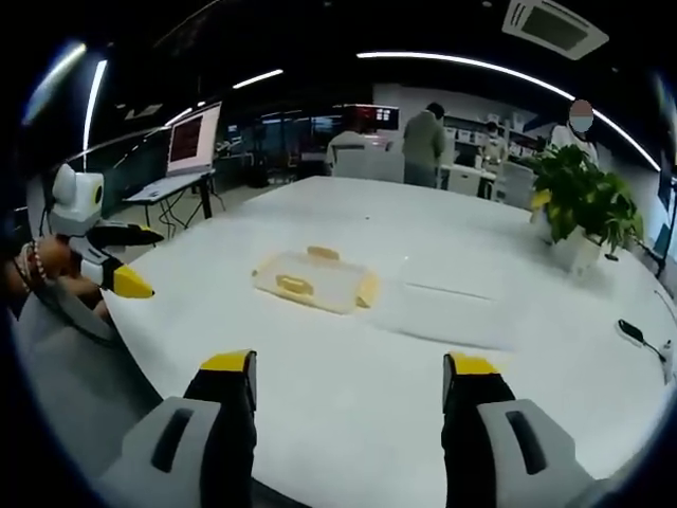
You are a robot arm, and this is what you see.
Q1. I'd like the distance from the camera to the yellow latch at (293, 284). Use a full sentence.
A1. Along the camera's viewing axis, the yellow latch at (293, 284) is 0.306 meters out.

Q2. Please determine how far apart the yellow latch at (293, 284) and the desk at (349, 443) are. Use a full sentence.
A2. As the crow flies, the yellow latch at (293, 284) to the desk at (349, 443) is 0.218 meters.

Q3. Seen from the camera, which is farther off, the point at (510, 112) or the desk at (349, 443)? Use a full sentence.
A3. Of the point at (510, 112) and the desk at (349, 443), the one sitting further away is the point at (510, 112).

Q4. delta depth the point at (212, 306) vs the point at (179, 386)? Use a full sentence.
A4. The point at (212, 306) is more remote from the camera than the point at (179, 386) by 0.124 meters.

